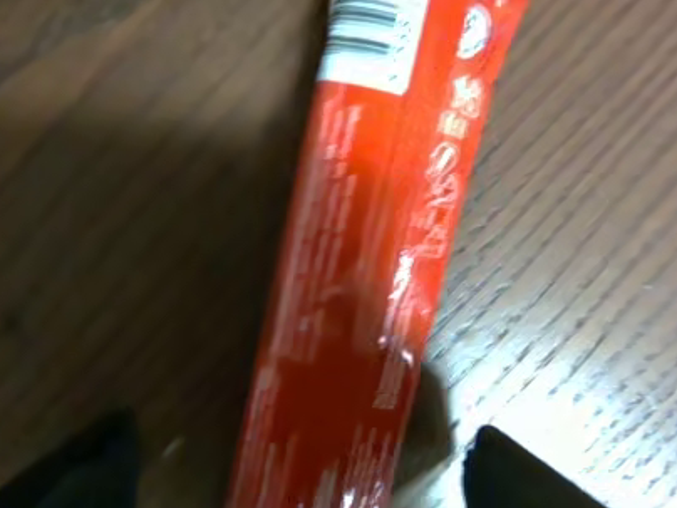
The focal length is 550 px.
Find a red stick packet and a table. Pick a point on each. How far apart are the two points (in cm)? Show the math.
Red stick packet: at (362, 297), depth ≈ 8.4 cm
Table: at (4, 180), depth ≈ 9.0 cm
Offset across the image ≈ 6.2 cm
Depth offset = 9.0 - 8.4 = 0.6 cm
Total distance = √(offset across the image² + depth offset²) = √(6.2² + 0.6²) = 6.2 cm
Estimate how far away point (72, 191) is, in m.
0.091
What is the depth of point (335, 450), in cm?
8.7
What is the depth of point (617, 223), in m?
0.100
